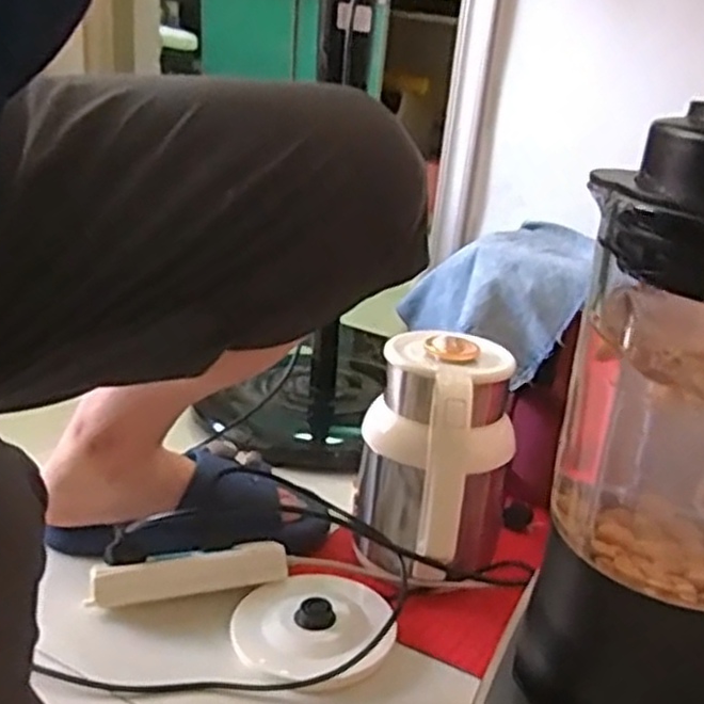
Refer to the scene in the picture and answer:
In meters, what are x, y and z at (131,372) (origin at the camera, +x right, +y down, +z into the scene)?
(-0.157, 0.018, 0.595)

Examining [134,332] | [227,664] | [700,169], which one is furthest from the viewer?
[227,664]

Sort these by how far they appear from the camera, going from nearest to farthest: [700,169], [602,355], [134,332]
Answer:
[700,169] → [602,355] → [134,332]

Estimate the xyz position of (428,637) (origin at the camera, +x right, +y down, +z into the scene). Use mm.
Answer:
(70, 264, 708)

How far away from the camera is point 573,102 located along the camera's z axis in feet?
3.672

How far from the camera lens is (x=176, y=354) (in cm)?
60.8

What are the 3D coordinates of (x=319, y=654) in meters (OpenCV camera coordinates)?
(-0.029, 0.265, 0.676)

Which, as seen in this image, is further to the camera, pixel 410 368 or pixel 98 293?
pixel 410 368

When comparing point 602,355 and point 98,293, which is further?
point 98,293

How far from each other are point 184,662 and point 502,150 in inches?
33.52

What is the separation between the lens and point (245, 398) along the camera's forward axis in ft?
4.161

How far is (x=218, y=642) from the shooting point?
2.255 ft

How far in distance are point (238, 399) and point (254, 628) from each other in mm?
600

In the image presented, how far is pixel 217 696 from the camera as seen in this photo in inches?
25.06

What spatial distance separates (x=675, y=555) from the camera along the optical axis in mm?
386

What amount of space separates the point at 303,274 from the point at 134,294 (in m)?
0.120

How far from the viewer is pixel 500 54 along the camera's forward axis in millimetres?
1173

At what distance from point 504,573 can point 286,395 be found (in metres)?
0.524

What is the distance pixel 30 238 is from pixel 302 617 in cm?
37.8

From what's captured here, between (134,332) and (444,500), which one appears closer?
(134,332)

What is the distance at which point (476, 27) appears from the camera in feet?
3.810

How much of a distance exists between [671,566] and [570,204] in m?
0.850

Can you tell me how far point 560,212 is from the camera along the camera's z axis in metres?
1.164
